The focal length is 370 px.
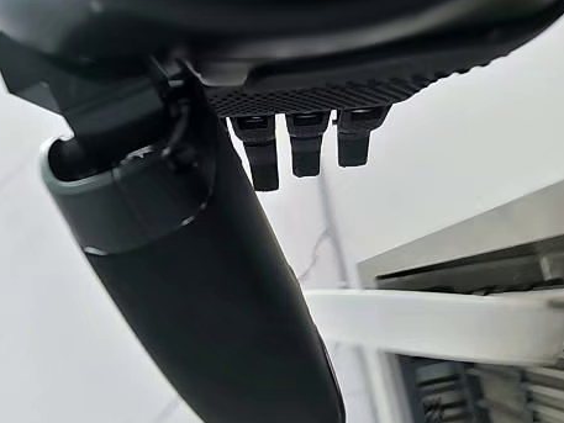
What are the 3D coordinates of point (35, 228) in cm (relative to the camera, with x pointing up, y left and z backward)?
(-2.7, 38.7, -56.0)

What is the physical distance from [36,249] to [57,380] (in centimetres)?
19.7

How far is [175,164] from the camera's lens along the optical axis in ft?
0.196

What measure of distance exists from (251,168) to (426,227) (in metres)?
0.184

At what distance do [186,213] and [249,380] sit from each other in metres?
0.041

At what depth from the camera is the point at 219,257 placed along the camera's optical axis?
0.225ft

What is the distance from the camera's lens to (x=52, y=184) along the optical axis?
5.9cm

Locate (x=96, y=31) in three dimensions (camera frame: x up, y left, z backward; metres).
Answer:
(0.025, 0.026, -0.050)

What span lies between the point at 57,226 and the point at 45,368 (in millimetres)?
209

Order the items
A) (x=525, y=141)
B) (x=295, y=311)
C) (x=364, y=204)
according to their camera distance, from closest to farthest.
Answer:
(x=295, y=311) < (x=525, y=141) < (x=364, y=204)

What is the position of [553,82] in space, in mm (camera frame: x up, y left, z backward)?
(56, -117, -169)

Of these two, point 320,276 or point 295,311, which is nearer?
point 295,311

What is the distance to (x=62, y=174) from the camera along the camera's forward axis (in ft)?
0.202

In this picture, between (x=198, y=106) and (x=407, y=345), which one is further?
(x=407, y=345)

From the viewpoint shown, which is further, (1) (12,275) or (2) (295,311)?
(1) (12,275)

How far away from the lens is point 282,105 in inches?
3.20

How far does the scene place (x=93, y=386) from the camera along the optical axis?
0.524 metres

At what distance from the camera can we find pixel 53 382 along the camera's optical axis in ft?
1.711

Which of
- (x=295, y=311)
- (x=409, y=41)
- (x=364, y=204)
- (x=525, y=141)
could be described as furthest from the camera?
(x=364, y=204)

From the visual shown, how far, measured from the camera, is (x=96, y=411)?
51.8cm

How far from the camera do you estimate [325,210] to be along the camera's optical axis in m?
0.604

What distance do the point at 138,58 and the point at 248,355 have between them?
0.060 m
